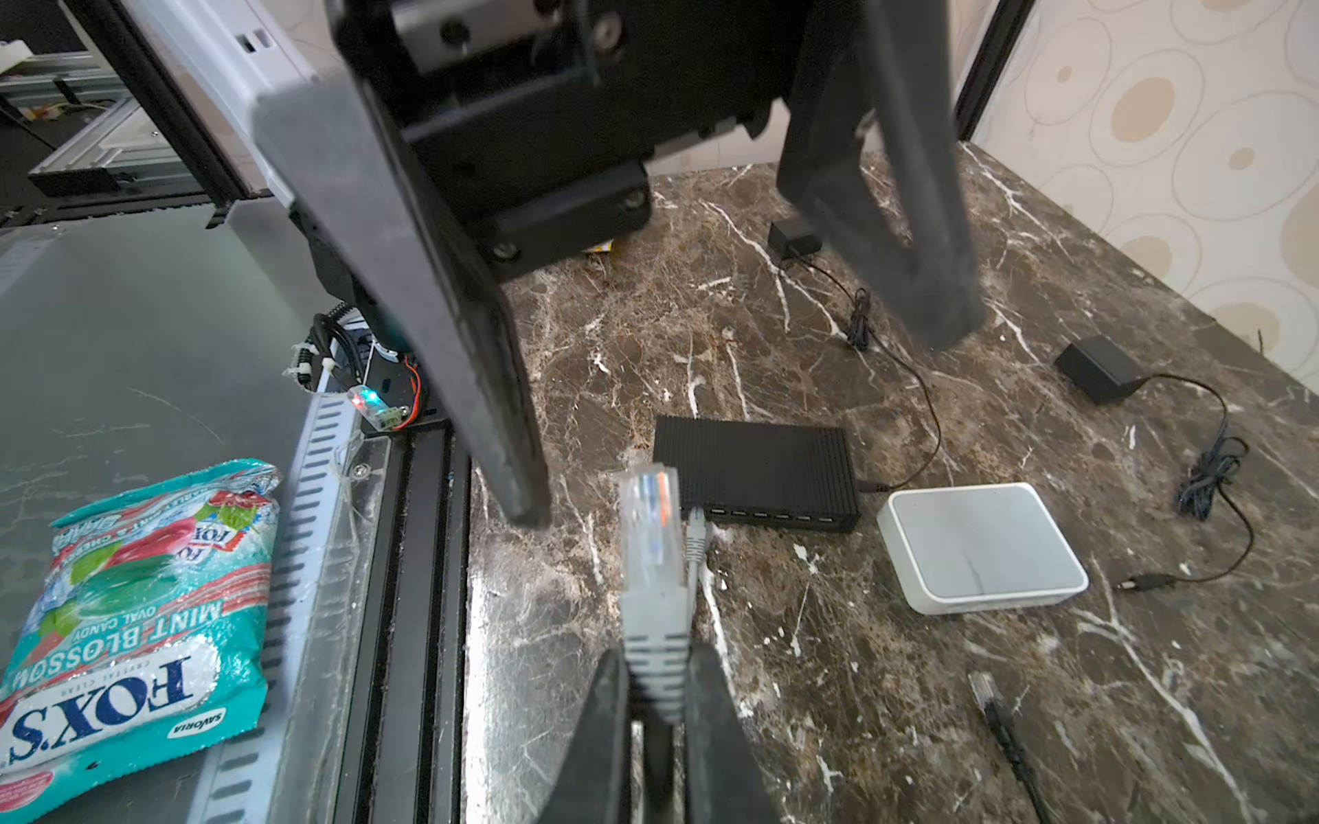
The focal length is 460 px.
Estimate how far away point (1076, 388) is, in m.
0.397
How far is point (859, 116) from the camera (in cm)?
11.8
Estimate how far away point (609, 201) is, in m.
0.128
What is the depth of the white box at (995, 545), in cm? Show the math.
True span: about 10.9 cm
Edges: (889, 555), (1065, 540)
Span in the image = sqrt((1065 - 889)^2 + (555 - 540)^2) = 177 px
Depth = focal length * true span / span in the image = 460 * 10.9 / 177 = 28.3 cm
